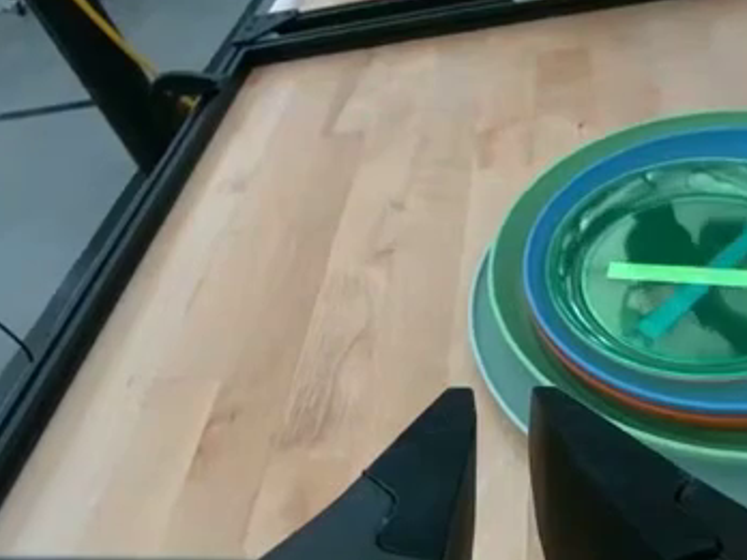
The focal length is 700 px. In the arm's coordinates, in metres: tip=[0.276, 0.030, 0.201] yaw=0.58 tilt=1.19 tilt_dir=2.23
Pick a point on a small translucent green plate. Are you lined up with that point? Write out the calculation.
Small translucent green plate: pixel (705, 258)
Spot straight below the gripper: below the image
Offset right in the image: about 0.101 m
Offset up in the image: about 0.229 m
Image right, in the arm's axes = (cos(yaw), sin(yaw)) = (cos(0.58), sin(0.58)) = (0.836, 0.548)
Image up, in the arm's axes = (-sin(yaw), cos(yaw)) = (-0.548, 0.836)
Move = offset right * image right + offset up * image up = 0.101 * (0.836, 0.548) + 0.229 * (-0.548, 0.836) = (-0.041, 0.247) m
Target = tip + move = (0.276, 0.030) + (-0.041, 0.247) = (0.235, 0.277) m
Length of the move = sqrt((-0.041)^2 + 0.247^2) = 0.250 m
Lined up (within 0.02 m)? 0.250 >= 0.02, so no
